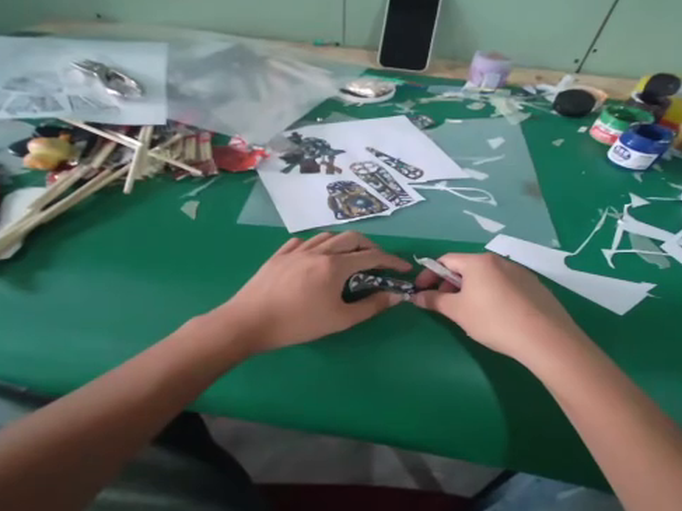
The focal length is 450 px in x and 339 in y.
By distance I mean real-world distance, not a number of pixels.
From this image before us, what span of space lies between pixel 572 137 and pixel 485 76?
0.563 feet

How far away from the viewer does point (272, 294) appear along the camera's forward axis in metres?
0.310

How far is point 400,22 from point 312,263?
0.564m

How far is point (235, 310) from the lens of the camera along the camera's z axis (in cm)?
30.2

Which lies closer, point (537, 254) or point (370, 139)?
point (537, 254)

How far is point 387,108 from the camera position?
1.888ft

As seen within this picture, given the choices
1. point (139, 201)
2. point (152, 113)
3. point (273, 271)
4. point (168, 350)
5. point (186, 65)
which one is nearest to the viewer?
point (168, 350)

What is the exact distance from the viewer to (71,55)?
0.596 meters

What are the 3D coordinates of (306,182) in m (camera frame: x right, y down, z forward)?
(-0.033, -0.099, 0.461)

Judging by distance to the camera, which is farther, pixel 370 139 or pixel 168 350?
pixel 370 139

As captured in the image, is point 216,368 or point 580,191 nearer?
point 216,368

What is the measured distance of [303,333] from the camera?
309 millimetres

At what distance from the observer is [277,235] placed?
41.2cm

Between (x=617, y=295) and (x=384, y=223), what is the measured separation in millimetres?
215

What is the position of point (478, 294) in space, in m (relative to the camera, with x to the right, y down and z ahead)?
(0.090, 0.033, 0.291)

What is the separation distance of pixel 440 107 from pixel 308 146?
21.7cm

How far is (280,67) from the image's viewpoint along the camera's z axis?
2.079ft

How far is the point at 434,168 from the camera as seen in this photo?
483 millimetres

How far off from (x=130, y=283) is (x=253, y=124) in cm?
28.0

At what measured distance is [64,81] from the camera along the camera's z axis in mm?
556

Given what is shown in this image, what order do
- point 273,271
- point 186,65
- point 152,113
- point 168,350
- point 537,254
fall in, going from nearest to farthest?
point 168,350 < point 273,271 < point 537,254 < point 152,113 < point 186,65

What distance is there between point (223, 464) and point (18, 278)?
0.925ft

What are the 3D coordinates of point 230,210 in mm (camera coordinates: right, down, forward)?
(-102, -57, 433)
